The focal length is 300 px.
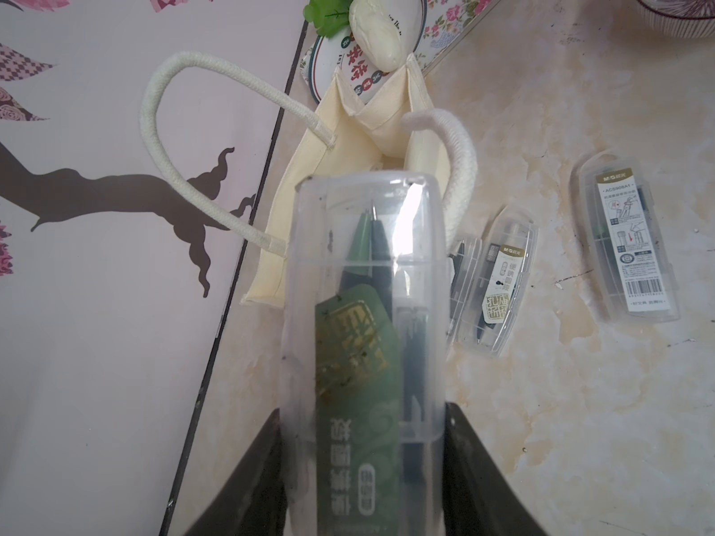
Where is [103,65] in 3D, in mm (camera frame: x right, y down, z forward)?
(-331, -247, 382)

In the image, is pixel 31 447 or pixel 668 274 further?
pixel 31 447

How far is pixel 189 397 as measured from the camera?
55.5cm

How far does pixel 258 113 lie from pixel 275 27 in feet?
0.500

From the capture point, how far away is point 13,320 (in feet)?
1.198

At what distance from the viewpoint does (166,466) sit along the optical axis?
54.8 centimetres

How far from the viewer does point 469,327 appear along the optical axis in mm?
308

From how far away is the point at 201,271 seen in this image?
530 mm

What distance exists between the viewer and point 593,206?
0.860ft

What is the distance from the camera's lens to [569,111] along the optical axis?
0.293 m

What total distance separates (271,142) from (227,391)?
0.427 meters

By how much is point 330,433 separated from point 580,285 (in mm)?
286

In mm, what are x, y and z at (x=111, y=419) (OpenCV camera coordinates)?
(-378, 217, 467)

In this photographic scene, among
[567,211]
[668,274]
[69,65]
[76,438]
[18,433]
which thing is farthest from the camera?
[76,438]

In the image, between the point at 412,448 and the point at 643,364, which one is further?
the point at 643,364

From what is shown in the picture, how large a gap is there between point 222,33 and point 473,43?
40.0cm

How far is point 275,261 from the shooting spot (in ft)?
0.971
